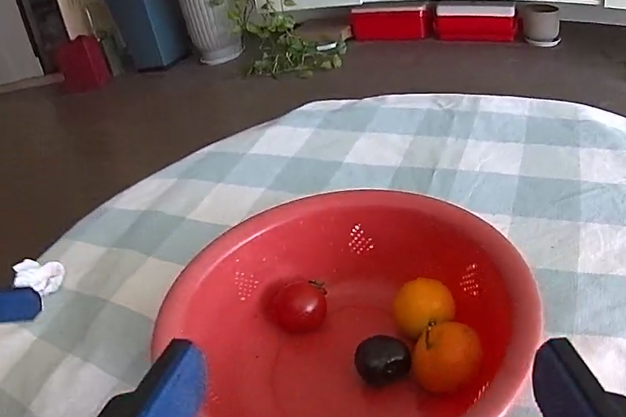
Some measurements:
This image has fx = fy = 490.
Operator: Would the red tomato @ [297, 306] be narrow enough to fit between fingers spread 0.8 inches apart? Yes or no?
Robot: No.
Operator: Answer down or up: on screen, which way is the red colander bowl @ [288, 414] from the red tomato @ [297, 306]?
Robot: Down.
